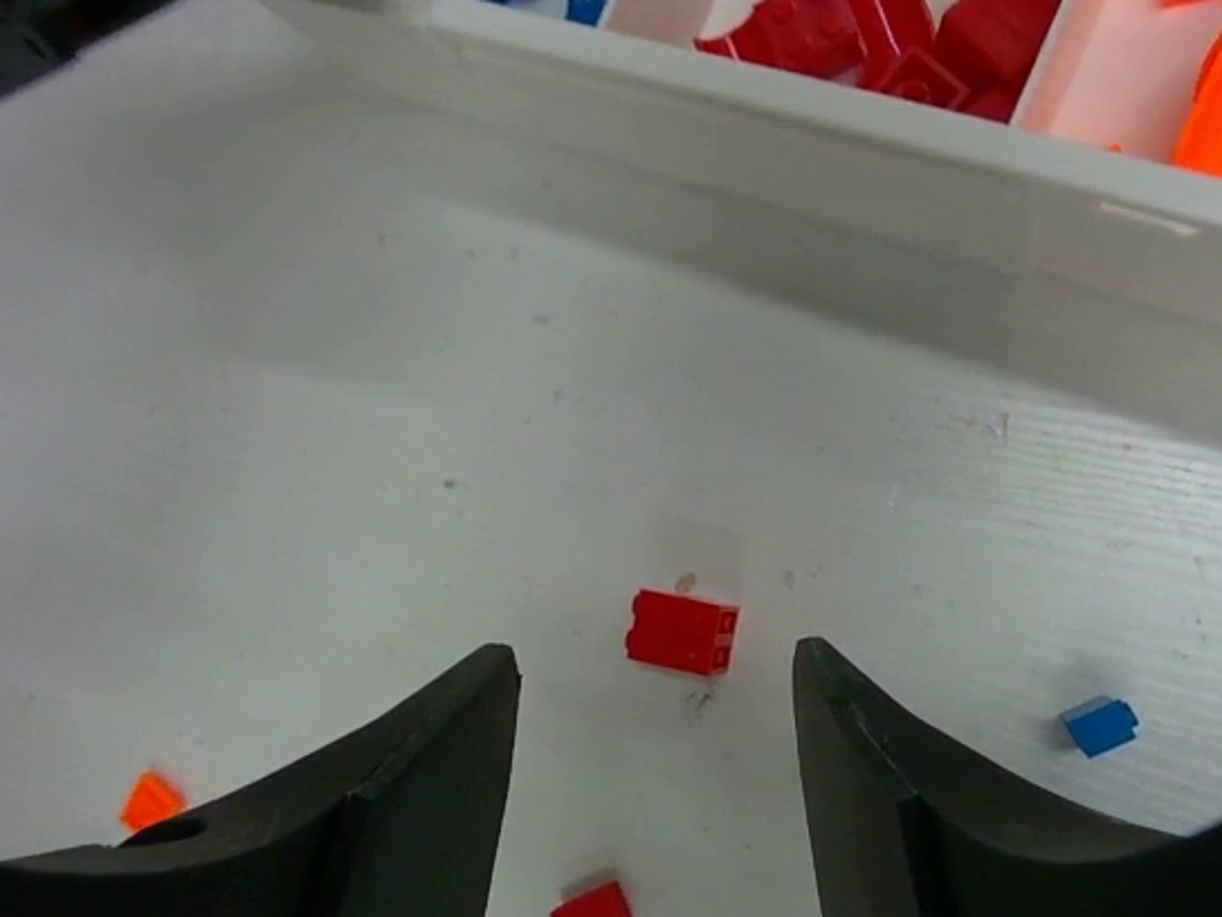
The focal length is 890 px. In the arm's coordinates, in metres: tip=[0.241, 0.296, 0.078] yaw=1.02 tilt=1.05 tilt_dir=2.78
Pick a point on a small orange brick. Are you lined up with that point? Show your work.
Small orange brick: pixel (153, 799)
Where the gripper would land if lowered vertically: (741, 662)
Gap right in the picture ≈ -0.176 m
Gap up in the picture ≈ -0.036 m
Picture right, in the arm's axes = (cos(yaw), sin(yaw)) = (cos(1.02), sin(1.02)) = (0.523, 0.852)
Picture up, in the arm's axes = (-sin(yaw), cos(yaw)) = (-0.852, 0.523)
Move = gap right · picture right + gap up · picture up = -0.176 · (0.523, 0.852) + (-0.036) · (-0.852, 0.523) = (-0.061, -0.169) m
New position = tip + move = (0.241, 0.296) + (-0.061, -0.169) = (0.180, 0.127) m
Distance to move = √((-0.061)² + (-0.169)²) = 0.180 m
Lined up (within 0.02 m)? 0.180 ≥ 0.02, so no
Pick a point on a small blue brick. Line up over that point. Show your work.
Small blue brick: pixel (1101, 724)
Where the gripper would land if lowered vertically: (741, 662)
Gap right in the picture ≈ 0.073 m
Gap up in the picture ≈ -0.013 m
Picture right, in the arm's axes = (cos(yaw), sin(yaw)) = (cos(1.02), sin(1.02)) = (0.523, 0.852)
Picture up, in the arm's axes = (-sin(yaw), cos(yaw)) = (-0.852, 0.523)
Move = gap right · picture right + gap up · picture up = 0.073 · (0.523, 0.852) + (-0.013) · (-0.852, 0.523) = (0.049, 0.055) m
New position = tip + move = (0.241, 0.296) + (0.049, 0.055) = (0.290, 0.351) m
Distance to move = √(0.049² + 0.055²) = 0.074 m
Lined up to begin with (within 0.02 m)? 0.074 ≥ 0.02, so no
